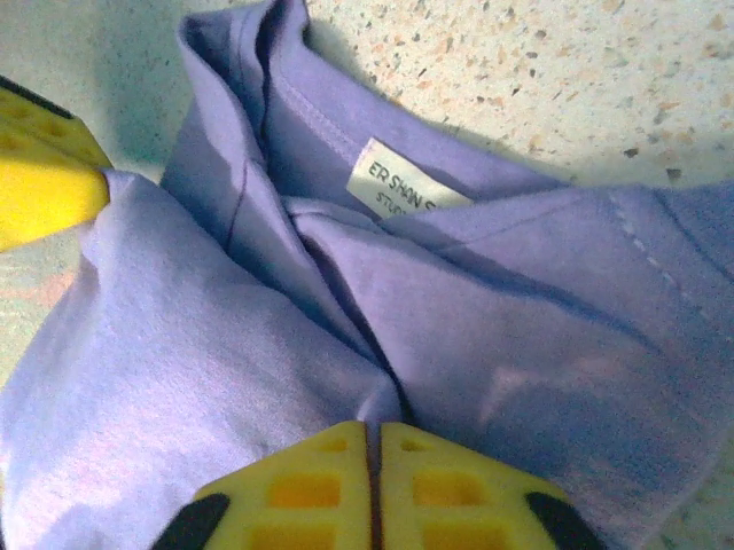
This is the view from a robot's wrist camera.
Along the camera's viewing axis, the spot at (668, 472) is 2.9 in out.
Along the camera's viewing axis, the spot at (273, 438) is 3.9 in out.
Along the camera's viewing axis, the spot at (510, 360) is 3.5 in out.
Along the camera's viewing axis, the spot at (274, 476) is 2.7 in out.
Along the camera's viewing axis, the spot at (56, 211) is 5.8 in out.
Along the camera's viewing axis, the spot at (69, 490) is 5.2 in out.
